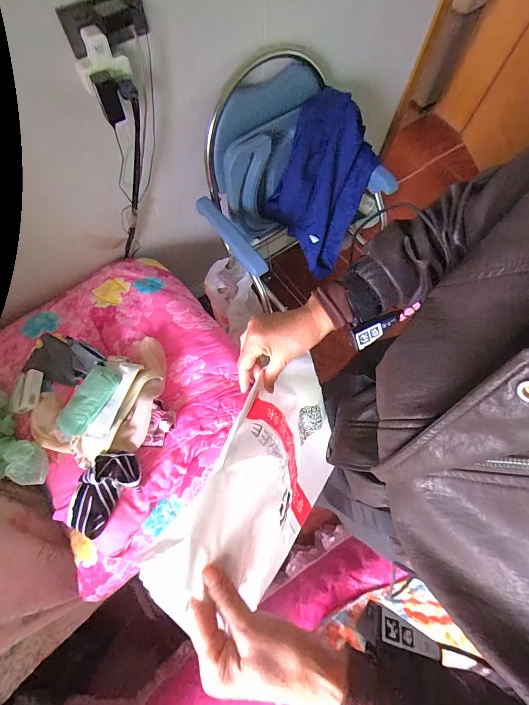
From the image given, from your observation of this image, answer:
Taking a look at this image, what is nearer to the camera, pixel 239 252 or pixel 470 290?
pixel 470 290

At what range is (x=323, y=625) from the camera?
0.693 meters

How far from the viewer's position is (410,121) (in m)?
1.806

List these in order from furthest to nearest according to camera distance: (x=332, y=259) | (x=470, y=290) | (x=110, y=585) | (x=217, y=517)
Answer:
(x=332, y=259) > (x=110, y=585) > (x=217, y=517) > (x=470, y=290)

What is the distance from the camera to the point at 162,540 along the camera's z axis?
1.059 feet

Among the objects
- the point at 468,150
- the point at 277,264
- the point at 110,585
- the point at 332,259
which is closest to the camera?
the point at 110,585

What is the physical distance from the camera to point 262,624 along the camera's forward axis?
0.847 ft

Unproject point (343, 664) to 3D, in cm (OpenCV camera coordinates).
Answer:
(6.1, 24.1, 25.5)

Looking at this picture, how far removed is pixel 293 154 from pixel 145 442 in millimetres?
857

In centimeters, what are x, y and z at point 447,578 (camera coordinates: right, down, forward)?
(11.7, 14.5, 21.3)

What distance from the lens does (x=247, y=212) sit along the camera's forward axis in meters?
1.049

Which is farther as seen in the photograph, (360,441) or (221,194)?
(221,194)

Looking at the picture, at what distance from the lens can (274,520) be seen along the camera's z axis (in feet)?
1.410

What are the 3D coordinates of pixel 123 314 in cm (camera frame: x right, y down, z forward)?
(-38.5, -10.3, 90.5)

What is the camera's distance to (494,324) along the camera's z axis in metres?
0.215

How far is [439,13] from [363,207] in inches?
24.66

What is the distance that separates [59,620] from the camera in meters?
0.718

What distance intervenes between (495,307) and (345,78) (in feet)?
4.524

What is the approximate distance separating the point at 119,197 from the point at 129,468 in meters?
0.680

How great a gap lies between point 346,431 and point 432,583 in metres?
0.222

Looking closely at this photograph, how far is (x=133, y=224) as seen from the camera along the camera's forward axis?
0.947 metres

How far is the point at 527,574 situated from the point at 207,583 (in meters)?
0.228

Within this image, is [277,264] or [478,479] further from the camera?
[277,264]
